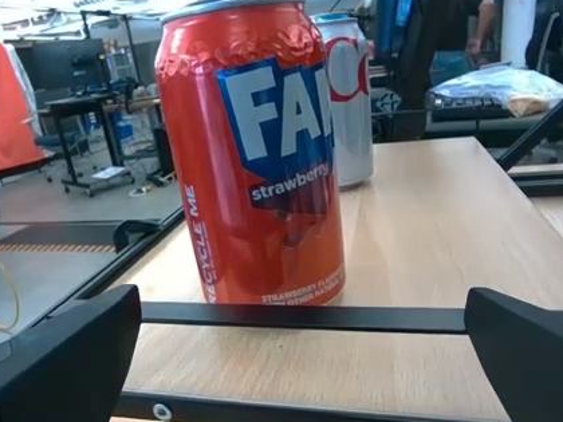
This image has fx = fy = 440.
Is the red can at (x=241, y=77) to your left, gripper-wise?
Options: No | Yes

Yes

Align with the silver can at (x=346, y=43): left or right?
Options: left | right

right

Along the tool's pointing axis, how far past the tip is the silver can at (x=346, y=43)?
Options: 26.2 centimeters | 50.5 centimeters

26.2 centimeters

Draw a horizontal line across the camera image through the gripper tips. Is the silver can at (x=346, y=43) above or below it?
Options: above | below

above

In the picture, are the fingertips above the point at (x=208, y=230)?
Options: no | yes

no

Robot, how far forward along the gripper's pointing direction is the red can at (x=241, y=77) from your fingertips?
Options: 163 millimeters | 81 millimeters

81 millimeters

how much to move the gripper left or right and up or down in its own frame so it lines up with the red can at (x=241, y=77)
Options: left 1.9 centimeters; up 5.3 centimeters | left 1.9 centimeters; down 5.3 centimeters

left 1.9 centimeters; up 5.3 centimeters

